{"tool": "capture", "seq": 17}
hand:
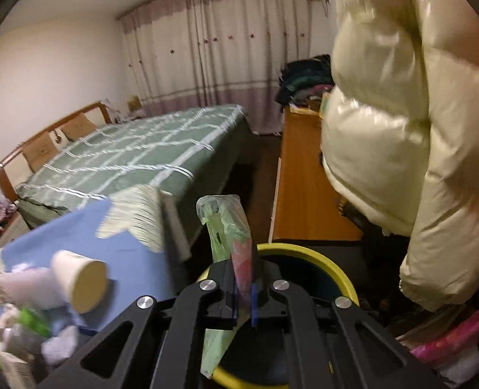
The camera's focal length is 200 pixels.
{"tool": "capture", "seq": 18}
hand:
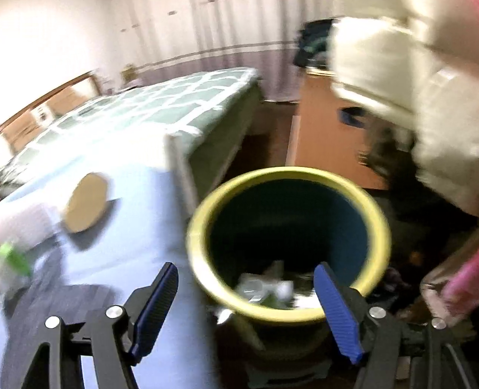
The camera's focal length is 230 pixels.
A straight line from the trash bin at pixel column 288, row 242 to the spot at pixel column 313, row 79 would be 1.3 meters long.
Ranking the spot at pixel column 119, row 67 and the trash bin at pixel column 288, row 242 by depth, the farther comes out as the spot at pixel column 119, row 67.
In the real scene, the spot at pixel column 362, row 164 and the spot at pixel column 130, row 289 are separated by 0.6 meters, point to point.
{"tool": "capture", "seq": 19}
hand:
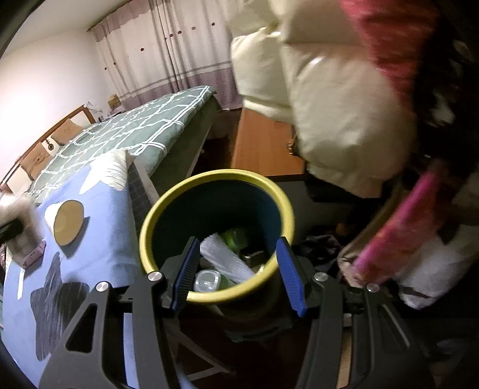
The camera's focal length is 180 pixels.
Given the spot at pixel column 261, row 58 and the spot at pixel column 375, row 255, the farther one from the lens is the spot at pixel column 261, row 58.
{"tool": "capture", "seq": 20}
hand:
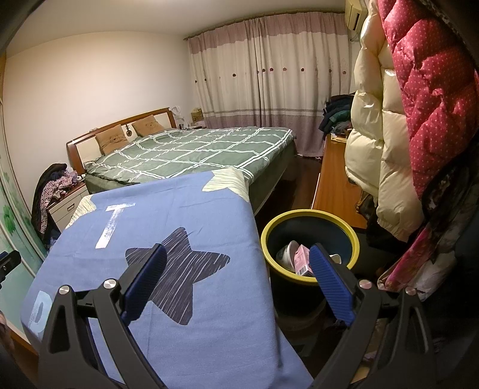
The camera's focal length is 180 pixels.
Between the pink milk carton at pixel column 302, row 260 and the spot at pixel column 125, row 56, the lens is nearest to the pink milk carton at pixel column 302, row 260.
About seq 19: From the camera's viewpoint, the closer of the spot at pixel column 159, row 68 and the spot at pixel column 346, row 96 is the spot at pixel column 346, row 96.
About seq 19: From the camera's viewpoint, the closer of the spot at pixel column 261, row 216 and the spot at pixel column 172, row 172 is the spot at pixel column 261, row 216.
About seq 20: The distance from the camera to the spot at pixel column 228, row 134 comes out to 2.1 meters.
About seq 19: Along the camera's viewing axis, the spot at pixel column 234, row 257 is 0.4 meters out.
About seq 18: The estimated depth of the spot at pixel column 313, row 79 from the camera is 1.3 meters.
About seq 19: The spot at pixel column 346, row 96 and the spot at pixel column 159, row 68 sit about 3.1 meters from each other.
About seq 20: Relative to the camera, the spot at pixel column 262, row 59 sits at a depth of 2.4 meters.
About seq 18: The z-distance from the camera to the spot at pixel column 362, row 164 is 0.5 meters.
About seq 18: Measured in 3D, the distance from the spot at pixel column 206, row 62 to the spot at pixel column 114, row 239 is 2.9 meters.
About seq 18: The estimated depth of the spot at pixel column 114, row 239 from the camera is 0.2 meters.
